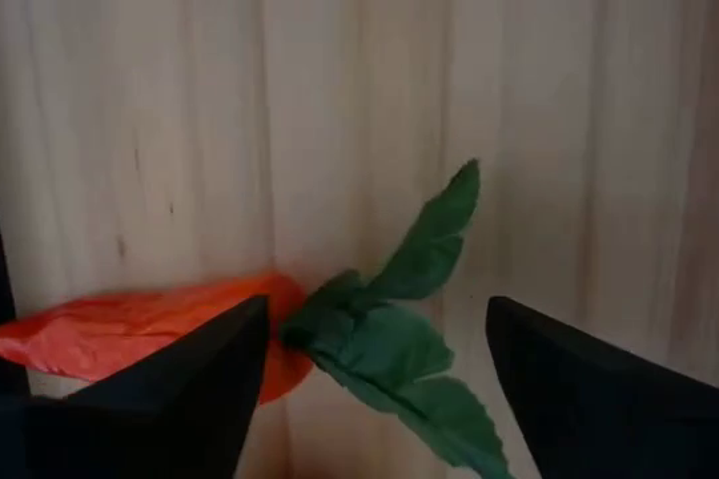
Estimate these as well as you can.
* **left or right the toy carrot at pixel (119,331):** left
* **the toy carrot at pixel (119,331) offset above or below gripper aim (wrist camera):** 0.01m down
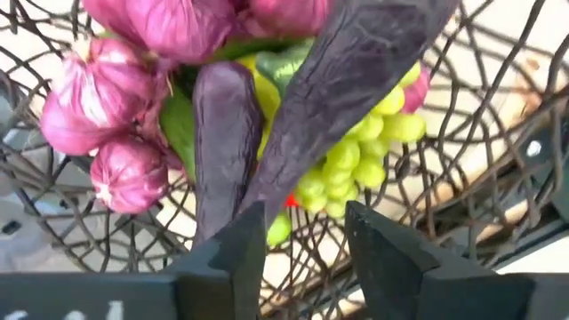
* **left or right the longer eggplant at pixel (346,80):** right
* **the longer eggplant at pixel (346,80) offset above or below gripper aim (wrist camera):** 0.05m up
